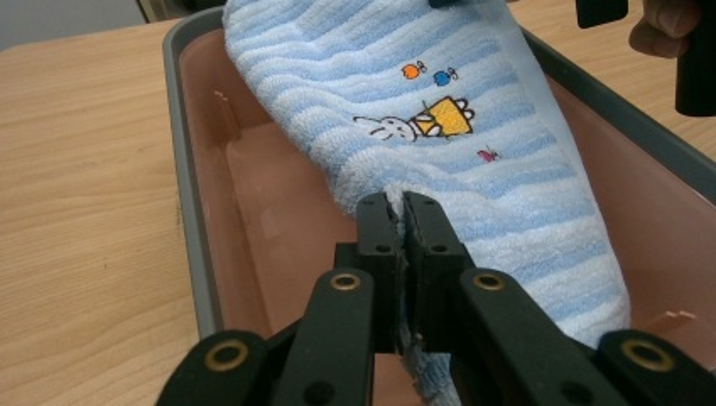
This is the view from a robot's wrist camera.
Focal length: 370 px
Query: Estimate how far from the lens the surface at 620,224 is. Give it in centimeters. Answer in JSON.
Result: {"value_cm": 17.9}
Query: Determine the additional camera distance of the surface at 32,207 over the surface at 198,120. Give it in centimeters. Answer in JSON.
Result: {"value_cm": 4.1}
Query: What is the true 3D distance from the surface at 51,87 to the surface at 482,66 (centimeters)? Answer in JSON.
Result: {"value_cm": 36.9}
